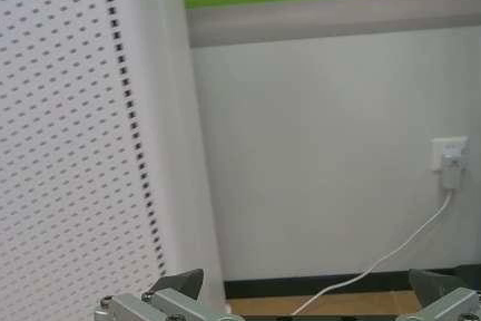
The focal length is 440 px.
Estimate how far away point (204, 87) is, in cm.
102.3
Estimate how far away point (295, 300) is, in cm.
121.9
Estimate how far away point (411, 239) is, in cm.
117.3
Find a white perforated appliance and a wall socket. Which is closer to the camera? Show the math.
White perforated appliance: at (68, 186), depth: about 57.6 cm
Wall socket: at (454, 147), depth: about 106.3 cm
Compare the depths: 57.6 < 106.3
Answer: white perforated appliance
